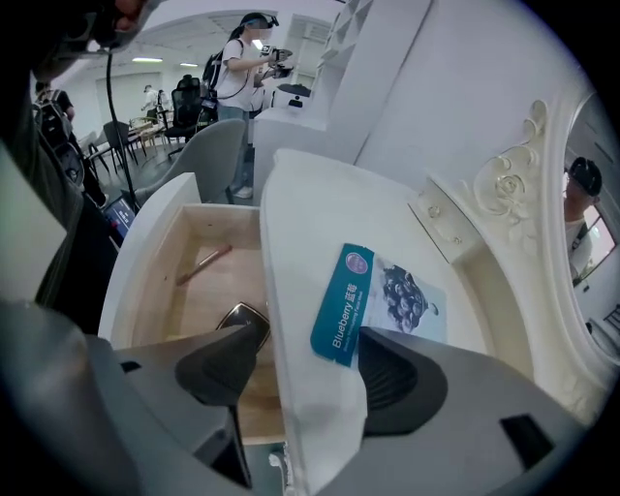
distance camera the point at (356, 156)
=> Roughly 763 mm.
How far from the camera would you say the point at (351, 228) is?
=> Roughly 175 mm.
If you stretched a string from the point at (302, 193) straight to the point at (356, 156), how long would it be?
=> Roughly 815 mm.
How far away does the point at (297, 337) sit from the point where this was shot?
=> Roughly 90 mm.
